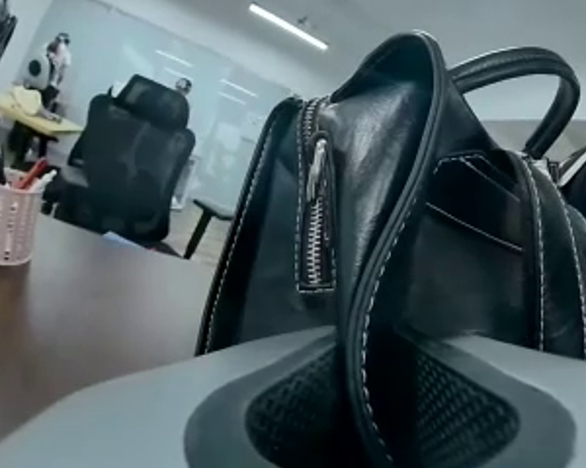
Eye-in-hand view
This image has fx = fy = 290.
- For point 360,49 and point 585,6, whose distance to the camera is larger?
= point 360,49
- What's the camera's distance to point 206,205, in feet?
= 4.3
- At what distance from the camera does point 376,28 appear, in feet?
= 13.0
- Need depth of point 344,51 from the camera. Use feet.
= 15.7
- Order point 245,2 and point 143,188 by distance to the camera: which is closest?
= point 143,188
